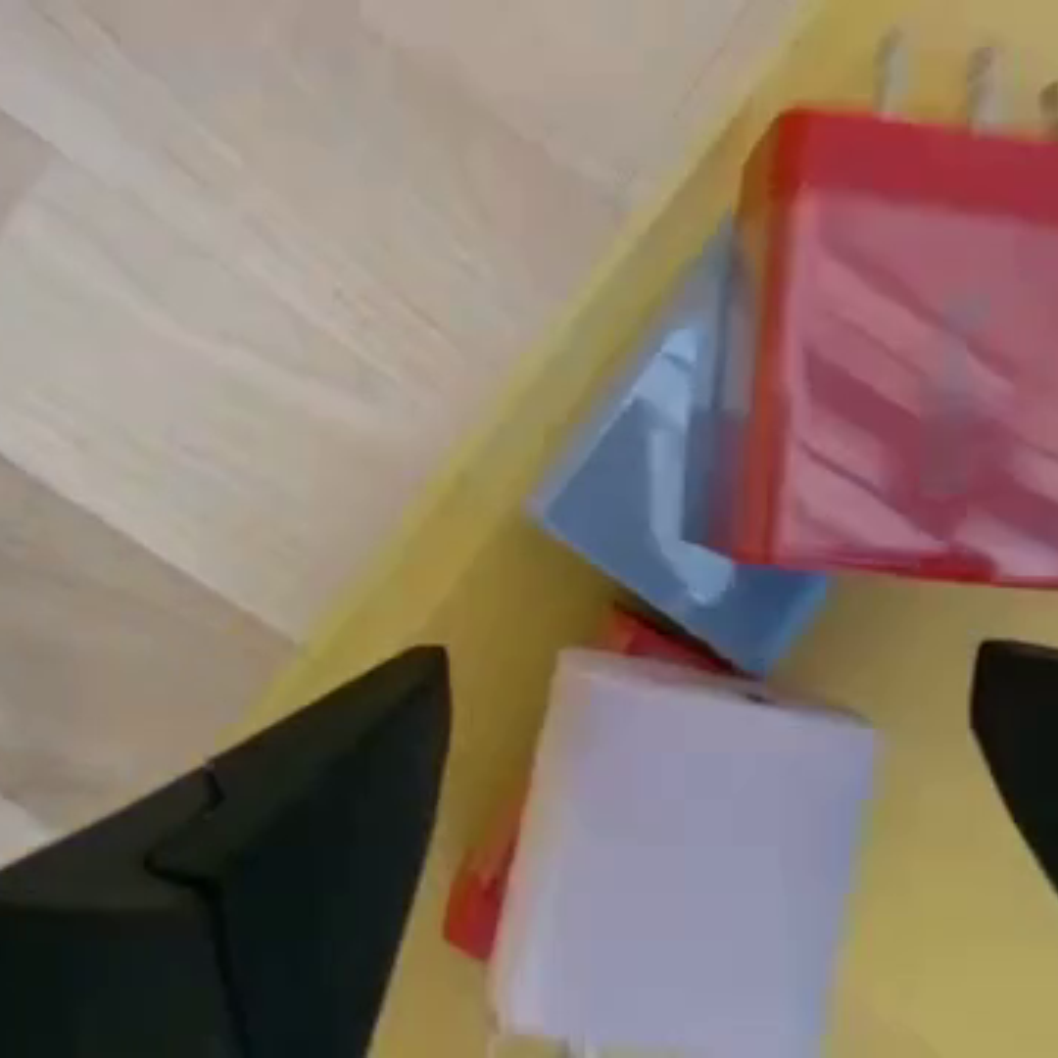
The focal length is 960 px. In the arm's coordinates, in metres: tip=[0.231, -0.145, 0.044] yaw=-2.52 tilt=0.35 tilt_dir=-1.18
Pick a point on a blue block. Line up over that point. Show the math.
Blue block: pixel (653, 504)
Spot straight below the gripper: (709, 671)
Error right in the image ~ -0.006 m
Error up in the image ~ 0.020 m
Image right, in the arm's axes = (cos(yaw), sin(yaw)) = (cos(-2.52), sin(-2.52)) = (-0.813, -0.582)
Image up, in the arm's axes = (-sin(yaw), cos(yaw)) = (0.582, -0.813)
Move = error right * image right + error up * image up = -0.006 * (-0.813, -0.582) + 0.020 * (0.582, -0.813) = (0.017, -0.013) m
New position = tip + move = (0.231, -0.145) + (0.017, -0.013) = (0.248, -0.158) m
Distance to move = sqrt(0.017**2 + (-0.013)**2) = 0.021 m
Lined up before the move (within 0.02 m)? 0.021 >= 0.02, so no
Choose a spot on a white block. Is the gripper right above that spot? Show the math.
White block: pixel (683, 853)
Spot straight below the gripper: (709, 671)
Error right in the image ~ -0.005 m
Error up in the image ~ -0.021 m
Image right, in the arm's axes = (cos(yaw), sin(yaw)) = (cos(-2.52), sin(-2.52)) = (-0.813, -0.582)
Image up, in the arm's axes = (-sin(yaw), cos(yaw)) = (0.582, -0.813)
Move = error right * image right + error up * image up = -0.005 * (-0.813, -0.582) + (-0.021) * (0.582, -0.813) = (-0.008, 0.020) m
New position = tip + move = (0.231, -0.145) + (-0.008, 0.020) = (0.223, -0.125) m
Distance to move = sqrt((-0.008)**2 + 0.020**2) = 0.022 m
Lined up (within 0.02 m)? 0.022 >= 0.02, so no
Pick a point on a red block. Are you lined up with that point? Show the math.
Red block: pixel (977, 351)
Spot straight below the gripper: (709, 671)
Error right in the image ~ 0.030 m
Error up in the image ~ 0.039 m
Image right, in the arm's axes = (cos(yaw), sin(yaw)) = (cos(-2.52), sin(-2.52)) = (-0.813, -0.582)
Image up, in the arm's axes = (-sin(yaw), cos(yaw)) = (0.582, -0.813)
Move = error right * image right + error up * image up = 0.030 * (-0.813, -0.582) + 0.039 * (0.582, -0.813) = (-0.002, -0.049) m
New position = tip + move = (0.231, -0.145) + (-0.002, -0.049) = (0.229, -0.194) m
Distance to move = sqrt((-0.002)**2 + (-0.049)**2) = 0.049 m
Lined up (within 0.02 m)? 0.049 >= 0.02, so no
